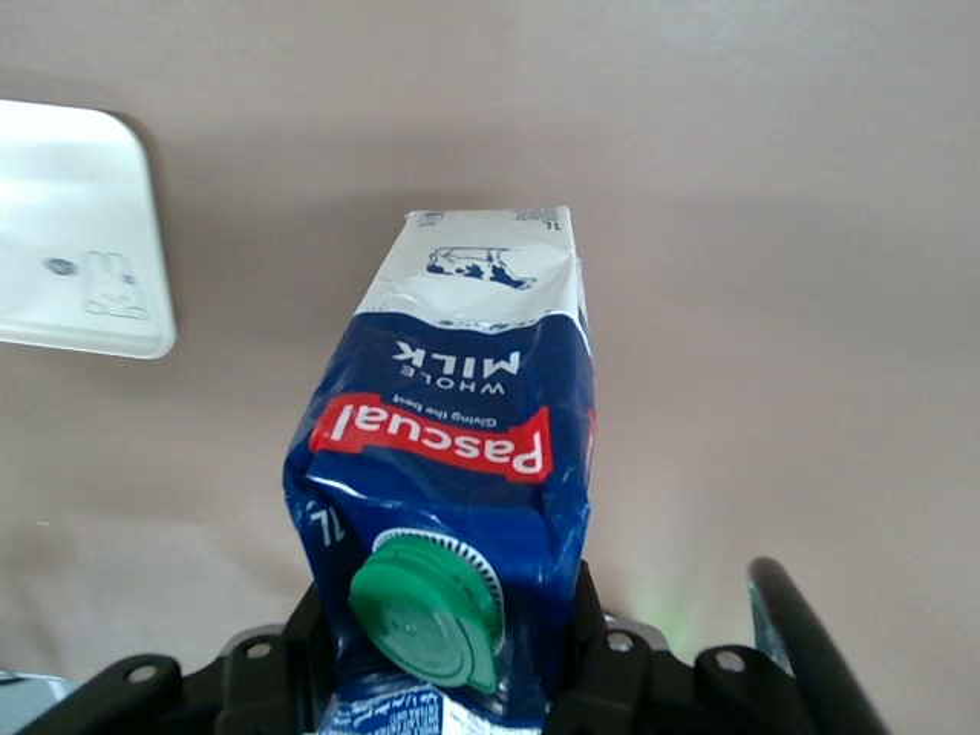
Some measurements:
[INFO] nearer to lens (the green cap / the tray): the green cap
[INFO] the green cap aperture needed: 0.031 m
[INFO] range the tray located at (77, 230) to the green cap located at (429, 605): 0.563 m
